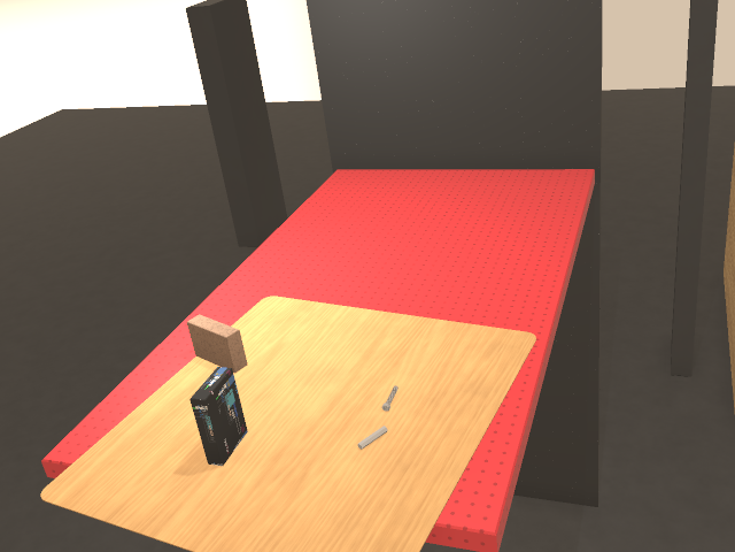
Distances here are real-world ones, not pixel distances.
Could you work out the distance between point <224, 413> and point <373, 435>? Approximately 16.7 centimeters
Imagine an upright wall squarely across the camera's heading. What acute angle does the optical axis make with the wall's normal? Approximately 27°
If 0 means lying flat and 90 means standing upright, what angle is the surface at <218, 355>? Approximately 90°
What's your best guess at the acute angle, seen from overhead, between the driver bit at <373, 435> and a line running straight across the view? Approximately 42°
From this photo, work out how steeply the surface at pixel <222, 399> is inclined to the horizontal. Approximately 90°
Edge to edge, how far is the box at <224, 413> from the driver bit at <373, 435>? Approximately 13.9 centimeters
